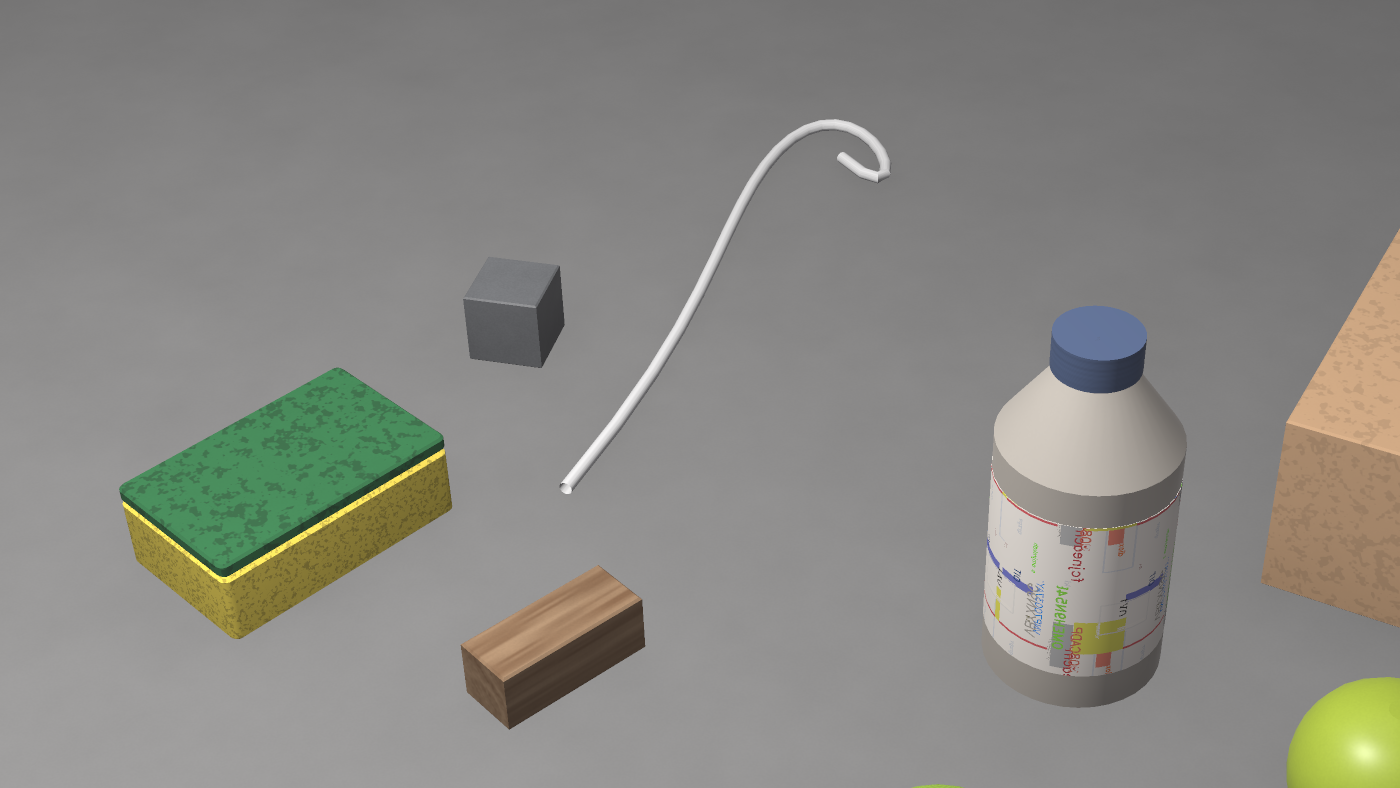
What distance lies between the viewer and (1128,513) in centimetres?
71.9

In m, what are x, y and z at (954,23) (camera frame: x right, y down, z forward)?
(0.133, -0.193, 1.167)

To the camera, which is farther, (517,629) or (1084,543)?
(517,629)

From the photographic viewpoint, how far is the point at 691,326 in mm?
958

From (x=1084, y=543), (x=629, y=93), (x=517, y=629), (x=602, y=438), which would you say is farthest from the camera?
(x=629, y=93)

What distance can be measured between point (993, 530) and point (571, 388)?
0.768ft

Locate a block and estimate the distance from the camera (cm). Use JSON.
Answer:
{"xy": [553, 646], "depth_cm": 76.7}

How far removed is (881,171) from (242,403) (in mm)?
317

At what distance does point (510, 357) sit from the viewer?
0.937 m

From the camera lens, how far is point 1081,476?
0.713 meters

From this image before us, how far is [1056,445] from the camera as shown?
716 millimetres

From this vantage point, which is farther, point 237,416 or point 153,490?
point 237,416

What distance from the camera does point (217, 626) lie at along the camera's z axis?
0.814 m

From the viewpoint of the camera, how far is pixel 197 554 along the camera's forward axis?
2.611 ft

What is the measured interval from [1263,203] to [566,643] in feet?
1.409

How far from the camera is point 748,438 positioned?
895 millimetres

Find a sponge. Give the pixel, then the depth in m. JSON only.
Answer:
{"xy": [286, 500], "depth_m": 0.815}

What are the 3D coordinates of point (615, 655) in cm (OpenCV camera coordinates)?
(-3.0, 9.2, 79.0)

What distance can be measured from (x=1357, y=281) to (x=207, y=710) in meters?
0.518
